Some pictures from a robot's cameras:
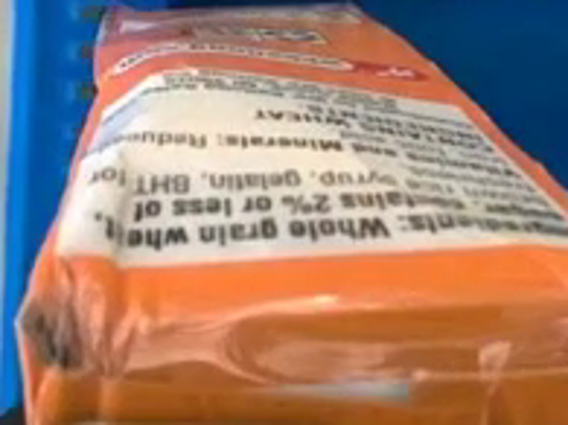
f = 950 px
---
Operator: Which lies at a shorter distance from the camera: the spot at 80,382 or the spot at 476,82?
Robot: spot at 80,382
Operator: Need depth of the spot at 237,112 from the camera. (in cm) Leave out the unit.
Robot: 8.8
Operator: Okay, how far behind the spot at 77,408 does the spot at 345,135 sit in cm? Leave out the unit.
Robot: 2.6
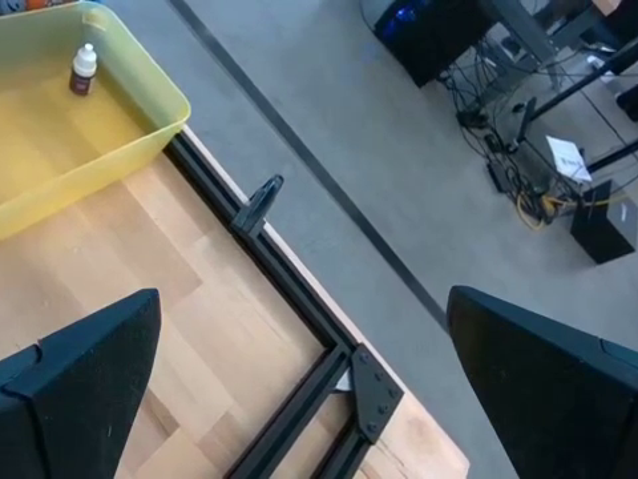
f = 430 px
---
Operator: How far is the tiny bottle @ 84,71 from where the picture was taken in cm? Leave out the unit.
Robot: 33.1
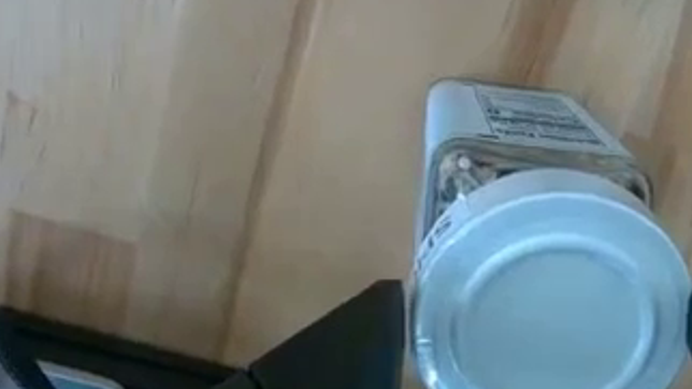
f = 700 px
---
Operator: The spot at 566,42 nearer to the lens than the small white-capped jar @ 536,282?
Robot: No.
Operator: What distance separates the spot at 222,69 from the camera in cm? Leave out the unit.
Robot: 18.4
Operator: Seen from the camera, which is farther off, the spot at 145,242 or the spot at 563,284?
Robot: spot at 145,242
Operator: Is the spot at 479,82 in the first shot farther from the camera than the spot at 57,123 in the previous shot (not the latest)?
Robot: No.
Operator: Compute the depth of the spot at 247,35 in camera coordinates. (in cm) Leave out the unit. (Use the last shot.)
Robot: 18.1
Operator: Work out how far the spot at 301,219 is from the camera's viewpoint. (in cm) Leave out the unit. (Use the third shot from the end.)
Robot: 7.0
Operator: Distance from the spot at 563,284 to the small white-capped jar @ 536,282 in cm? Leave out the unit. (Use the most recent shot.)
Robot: 0.4
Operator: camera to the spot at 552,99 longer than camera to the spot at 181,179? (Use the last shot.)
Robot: No.
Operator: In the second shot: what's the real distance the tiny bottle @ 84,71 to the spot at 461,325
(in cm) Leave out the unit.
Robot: 35.5
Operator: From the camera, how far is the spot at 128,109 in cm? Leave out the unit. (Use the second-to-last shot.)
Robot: 37.1
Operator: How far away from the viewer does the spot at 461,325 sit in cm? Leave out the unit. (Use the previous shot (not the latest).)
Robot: 10.6
